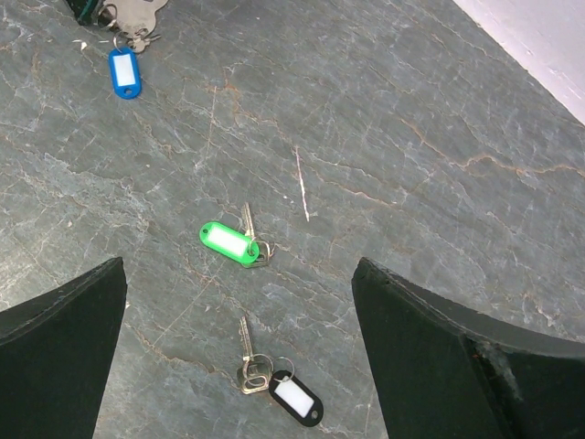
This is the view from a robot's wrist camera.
Assuming the lens faces north, is the blue-tagged key near (124, 73) west or east of the black-tagged key near (294, 397)? Answer: west
If the green tag near (224, 240) is going to bump into the blue-tagged key near (124, 73) by moving sideways, it has to move which way in the picture, left or right? Answer: left
